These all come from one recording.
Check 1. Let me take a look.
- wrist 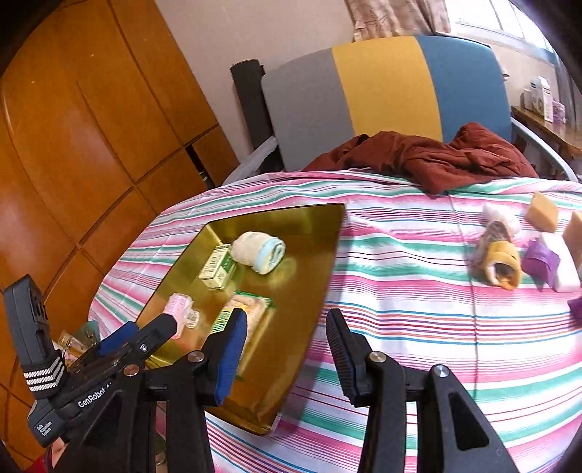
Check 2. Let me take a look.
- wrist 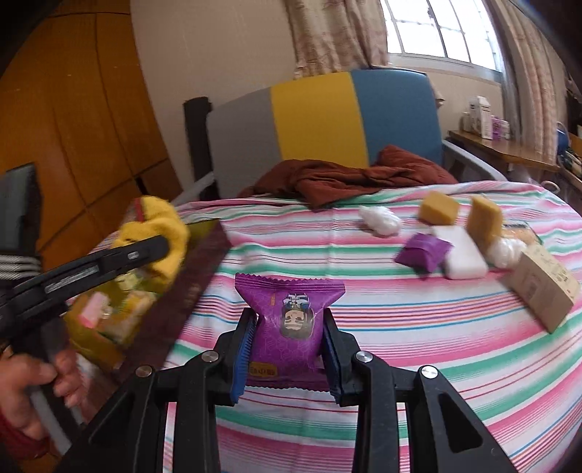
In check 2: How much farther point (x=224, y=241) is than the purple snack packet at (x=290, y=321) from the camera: 246 millimeters.
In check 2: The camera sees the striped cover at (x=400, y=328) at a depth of 182 millimeters.
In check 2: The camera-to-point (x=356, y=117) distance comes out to 788 millimeters.
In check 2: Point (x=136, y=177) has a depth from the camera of 1082 millimeters.
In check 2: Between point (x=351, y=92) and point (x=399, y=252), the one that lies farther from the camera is point (x=351, y=92).
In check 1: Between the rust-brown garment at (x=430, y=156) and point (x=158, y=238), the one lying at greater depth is point (x=158, y=238).
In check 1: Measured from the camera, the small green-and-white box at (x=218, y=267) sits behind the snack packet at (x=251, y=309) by 76 millimeters.
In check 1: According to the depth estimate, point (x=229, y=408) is 196 millimeters from the camera.
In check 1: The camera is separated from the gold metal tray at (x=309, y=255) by 319 millimeters.
